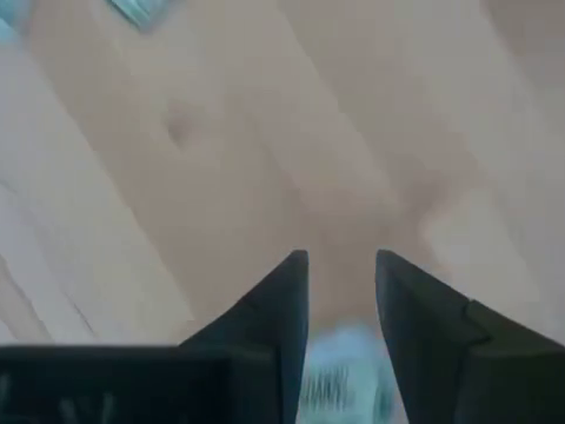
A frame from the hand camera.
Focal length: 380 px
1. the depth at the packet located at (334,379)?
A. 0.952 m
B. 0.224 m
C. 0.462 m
B.
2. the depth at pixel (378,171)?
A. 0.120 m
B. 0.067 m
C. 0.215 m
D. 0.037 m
C.
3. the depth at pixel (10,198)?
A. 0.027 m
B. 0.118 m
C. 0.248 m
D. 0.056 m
C.
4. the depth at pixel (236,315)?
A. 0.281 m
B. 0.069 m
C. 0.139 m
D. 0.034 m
B.
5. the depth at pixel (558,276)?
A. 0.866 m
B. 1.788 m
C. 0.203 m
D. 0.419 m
C.
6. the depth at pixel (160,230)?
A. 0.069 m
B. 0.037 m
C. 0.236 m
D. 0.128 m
C.
